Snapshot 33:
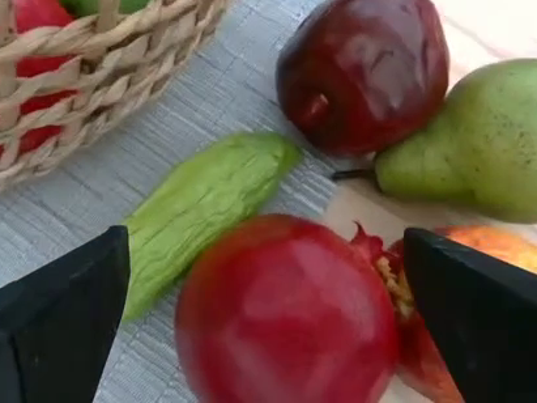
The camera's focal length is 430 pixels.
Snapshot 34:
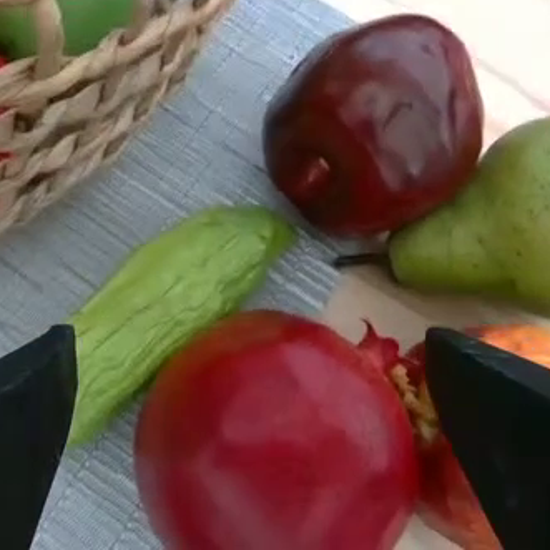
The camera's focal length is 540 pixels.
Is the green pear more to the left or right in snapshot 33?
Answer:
right
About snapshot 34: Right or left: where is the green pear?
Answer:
right
